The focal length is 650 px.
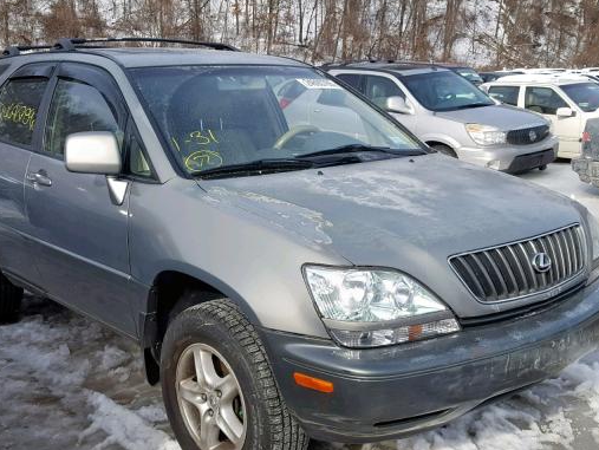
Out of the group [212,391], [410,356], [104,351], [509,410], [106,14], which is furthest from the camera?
[106,14]

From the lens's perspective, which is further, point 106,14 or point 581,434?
point 106,14

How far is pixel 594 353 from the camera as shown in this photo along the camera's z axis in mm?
4049

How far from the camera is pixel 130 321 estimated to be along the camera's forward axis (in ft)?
10.3

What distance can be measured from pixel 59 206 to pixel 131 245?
712 millimetres

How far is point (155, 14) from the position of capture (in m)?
36.7

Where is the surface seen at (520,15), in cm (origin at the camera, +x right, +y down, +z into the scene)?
(1409, -1335, 4178)

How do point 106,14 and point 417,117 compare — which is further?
point 106,14

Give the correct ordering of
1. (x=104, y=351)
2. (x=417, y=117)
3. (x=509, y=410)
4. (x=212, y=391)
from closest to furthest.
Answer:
1. (x=212, y=391)
2. (x=509, y=410)
3. (x=104, y=351)
4. (x=417, y=117)

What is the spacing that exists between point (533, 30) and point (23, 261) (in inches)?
1682

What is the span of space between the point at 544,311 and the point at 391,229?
0.73 metres

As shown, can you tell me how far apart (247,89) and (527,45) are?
1626 inches

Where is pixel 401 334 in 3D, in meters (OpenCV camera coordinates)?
(0.36, 0.39, 2.33)

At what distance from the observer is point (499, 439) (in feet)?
10.2

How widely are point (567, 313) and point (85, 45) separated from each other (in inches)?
147

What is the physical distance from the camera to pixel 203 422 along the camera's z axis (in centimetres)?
280

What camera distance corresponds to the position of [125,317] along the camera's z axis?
3172 millimetres

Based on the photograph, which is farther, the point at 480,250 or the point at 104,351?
the point at 104,351

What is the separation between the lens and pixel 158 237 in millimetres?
2822

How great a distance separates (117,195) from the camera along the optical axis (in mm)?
3058

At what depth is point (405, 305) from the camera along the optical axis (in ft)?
7.71

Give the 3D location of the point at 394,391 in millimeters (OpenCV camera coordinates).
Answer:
(323, 570, 2263)

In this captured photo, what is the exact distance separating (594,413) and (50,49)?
387 centimetres
